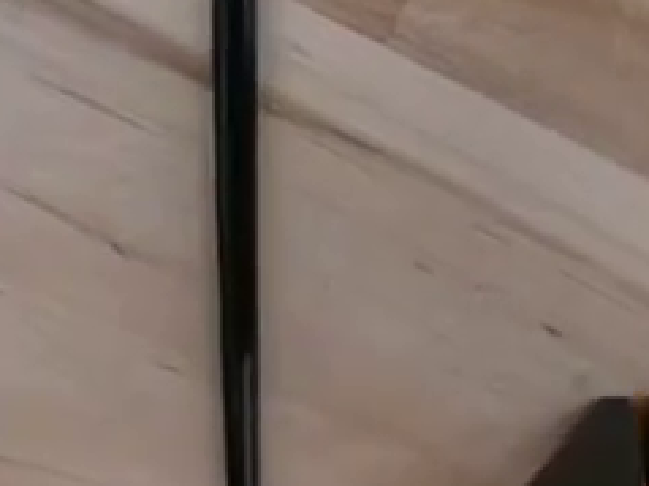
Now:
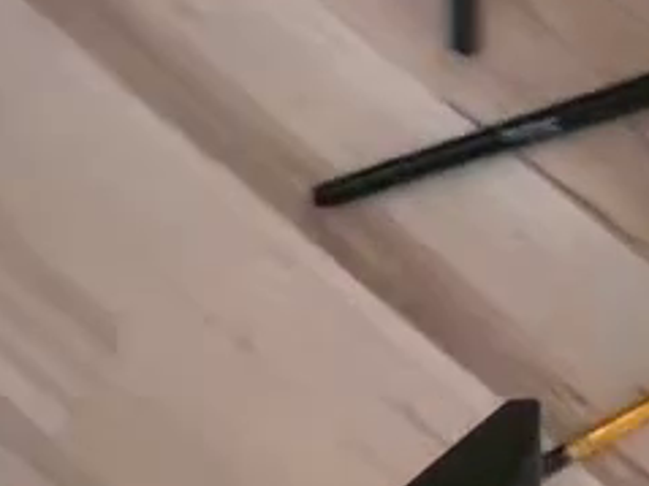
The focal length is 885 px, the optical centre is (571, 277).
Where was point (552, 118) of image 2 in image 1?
out of view
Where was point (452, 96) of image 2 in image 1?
out of view
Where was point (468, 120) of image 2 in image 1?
out of view
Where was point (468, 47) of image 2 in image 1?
out of view
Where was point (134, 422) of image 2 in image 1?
out of view
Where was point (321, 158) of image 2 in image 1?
out of view
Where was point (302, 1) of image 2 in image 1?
out of view
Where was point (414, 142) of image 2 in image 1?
out of view
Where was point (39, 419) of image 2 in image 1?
out of view
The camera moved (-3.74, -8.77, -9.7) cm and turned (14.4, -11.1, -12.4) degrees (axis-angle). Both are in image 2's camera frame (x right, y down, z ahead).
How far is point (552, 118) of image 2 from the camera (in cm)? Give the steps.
In image 1: out of view, so can't triangulate
Depth by eye ≈ 18.0 cm
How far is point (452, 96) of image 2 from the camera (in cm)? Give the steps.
In image 1: out of view, so can't triangulate
Depth by eye ≈ 18.6 cm
